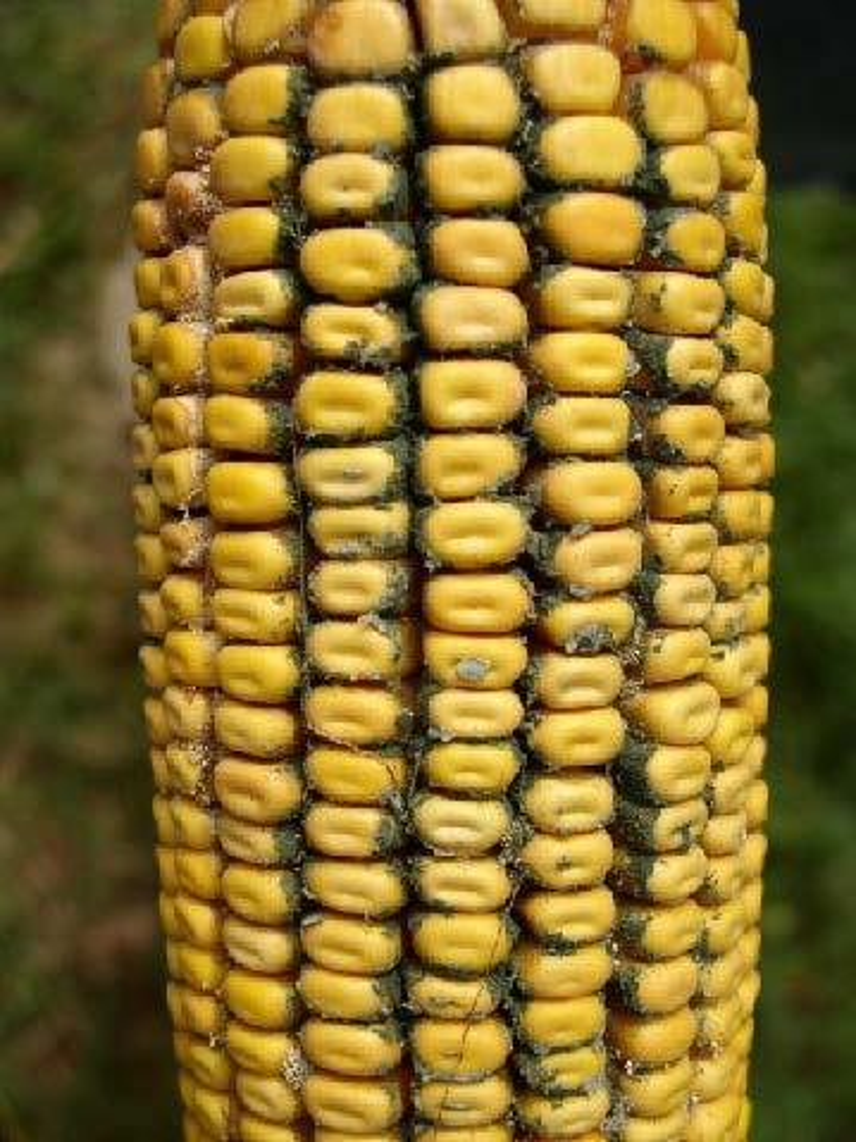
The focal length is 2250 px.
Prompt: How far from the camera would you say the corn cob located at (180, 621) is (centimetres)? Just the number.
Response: 16.9

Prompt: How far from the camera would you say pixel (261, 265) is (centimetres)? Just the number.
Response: 15.9

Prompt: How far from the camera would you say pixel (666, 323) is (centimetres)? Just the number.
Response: 16.0

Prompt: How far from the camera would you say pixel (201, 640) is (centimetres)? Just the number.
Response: 16.8

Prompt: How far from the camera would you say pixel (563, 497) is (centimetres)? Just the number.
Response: 15.8

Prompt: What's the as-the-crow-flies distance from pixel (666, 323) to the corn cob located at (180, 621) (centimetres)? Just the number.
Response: 4.3

